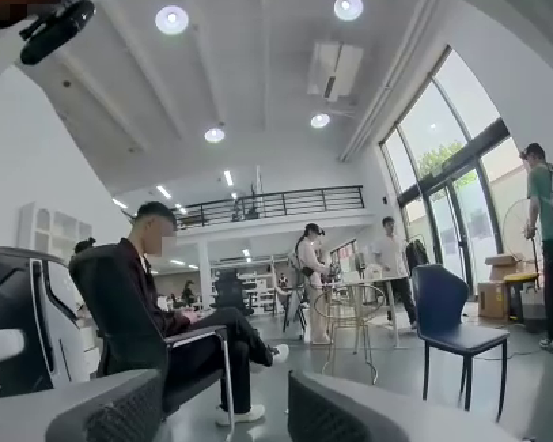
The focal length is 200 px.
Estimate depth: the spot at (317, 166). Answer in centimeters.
706.7 centimeters or so.

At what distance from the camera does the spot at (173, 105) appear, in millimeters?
Looks like 4728 millimeters.

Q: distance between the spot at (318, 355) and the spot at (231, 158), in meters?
5.832 meters or so.

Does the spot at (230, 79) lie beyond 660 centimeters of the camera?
nope

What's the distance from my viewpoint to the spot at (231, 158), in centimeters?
The spot at (231, 158) sits about 637.7 centimeters away.

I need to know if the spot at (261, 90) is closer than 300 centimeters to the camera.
nope

